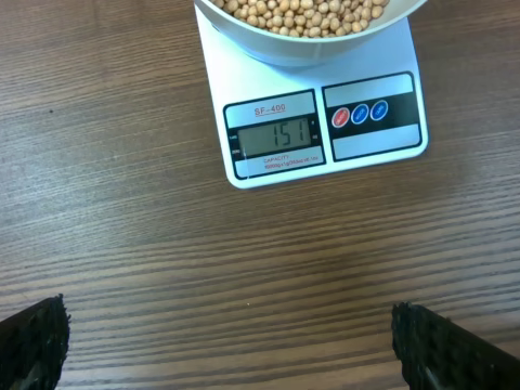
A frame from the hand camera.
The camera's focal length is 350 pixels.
Operator: Work out how far left or right the scale near (319, 129) is from the claw. Use millimeters. Number only. Positive means right.
Robot: 58
Operator: How much farther forward along the gripper's pointing direction is the scale near (319, 129) than the fingertips? Use millimeters. Number only.
Robot: 182
Operator: For the scale near (319, 129), give the up-or-down offset from the gripper's boresight in the wrist image. Use millimeters. Number only. Positive means down.
Robot: -3
